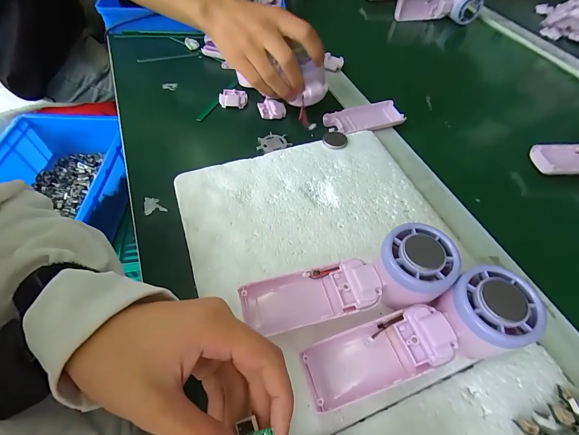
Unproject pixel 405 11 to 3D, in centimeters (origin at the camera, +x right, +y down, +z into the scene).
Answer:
(23.6, -41.8, 60.2)

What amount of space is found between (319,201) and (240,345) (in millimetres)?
182

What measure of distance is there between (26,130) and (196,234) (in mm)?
713

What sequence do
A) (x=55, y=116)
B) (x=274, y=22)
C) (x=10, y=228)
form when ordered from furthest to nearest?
(x=55, y=116)
(x=274, y=22)
(x=10, y=228)

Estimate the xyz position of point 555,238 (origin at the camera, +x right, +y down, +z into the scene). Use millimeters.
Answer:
(338, 26, 378)

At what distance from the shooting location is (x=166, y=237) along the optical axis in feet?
1.008

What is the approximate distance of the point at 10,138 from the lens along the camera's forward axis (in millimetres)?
678

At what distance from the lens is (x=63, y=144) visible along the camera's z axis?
0.755 metres

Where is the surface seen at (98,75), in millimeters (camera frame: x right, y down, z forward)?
(-495, -368, 769)

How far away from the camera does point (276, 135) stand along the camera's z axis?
381 millimetres

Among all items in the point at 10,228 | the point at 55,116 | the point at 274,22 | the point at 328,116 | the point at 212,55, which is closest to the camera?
the point at 10,228

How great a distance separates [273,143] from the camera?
372mm

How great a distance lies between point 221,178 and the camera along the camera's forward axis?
12.85 inches

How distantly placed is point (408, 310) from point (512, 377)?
0.093 m

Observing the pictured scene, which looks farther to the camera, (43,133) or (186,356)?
(43,133)

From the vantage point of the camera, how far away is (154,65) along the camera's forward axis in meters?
0.476

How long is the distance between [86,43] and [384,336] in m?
0.943

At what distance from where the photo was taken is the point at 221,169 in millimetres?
335

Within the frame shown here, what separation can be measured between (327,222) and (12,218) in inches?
10.87

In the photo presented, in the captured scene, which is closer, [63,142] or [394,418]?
[394,418]

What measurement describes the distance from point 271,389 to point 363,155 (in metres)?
0.266

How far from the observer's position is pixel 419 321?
0.215 metres
